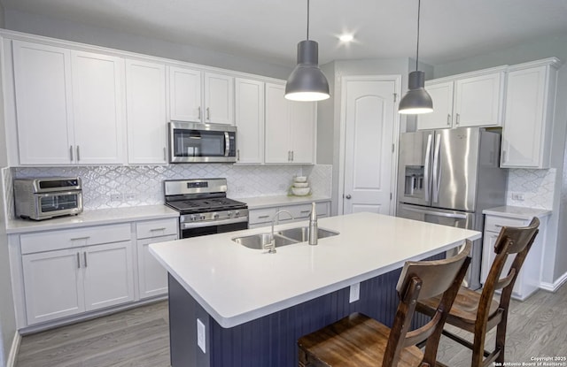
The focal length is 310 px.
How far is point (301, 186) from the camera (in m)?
4.398
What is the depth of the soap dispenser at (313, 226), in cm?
190.4
